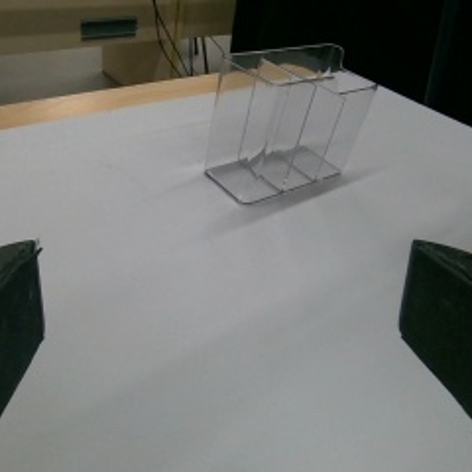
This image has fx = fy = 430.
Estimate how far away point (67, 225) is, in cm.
30.8
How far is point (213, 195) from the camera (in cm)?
35.3
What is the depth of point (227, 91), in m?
0.32
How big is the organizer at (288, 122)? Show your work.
Real span ≈ 13.6 cm
Edge pixels: (209, 131), (365, 116)
Apparent span = √((365 − 209)² + (131 − 116)²) = 157 px
